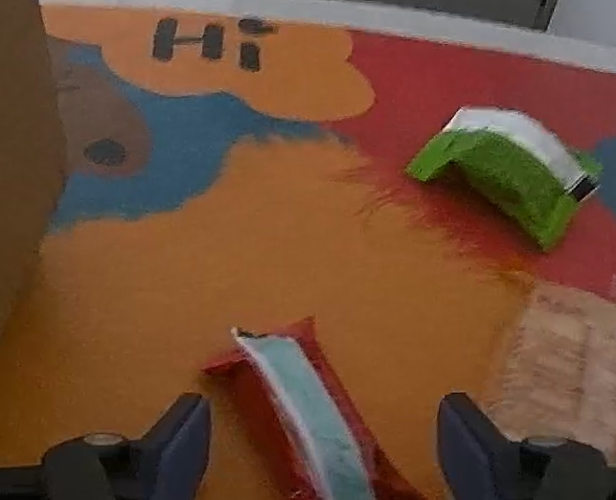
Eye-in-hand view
For this image, determine the depth of point [149, 261].

The image puts point [149, 261] at a depth of 219mm.

Would point [408, 199] be more than 100mm from the camera in this shot? Yes or no?

yes

From the camera, how far is point [409, 328]?

Looking through the camera, point [409, 328] is about 215mm away.

how far away is point [409, 328] from point [594, 50]

The estimated distance from point [409, 328] to point [594, 50] is 266mm.

how far past point [423, 480] is point [396, 254], depth-wise

The depth of point [396, 254] exceeds that of point [423, 480] by 61mm.

Work out how far point [78, 377] is from the camera's viewpoint.

The camera sees point [78, 377] at a depth of 185mm.

Tell me the distance between the camera and point [594, 50].

Along the camera's viewing axis, point [594, 50] is 390mm out.

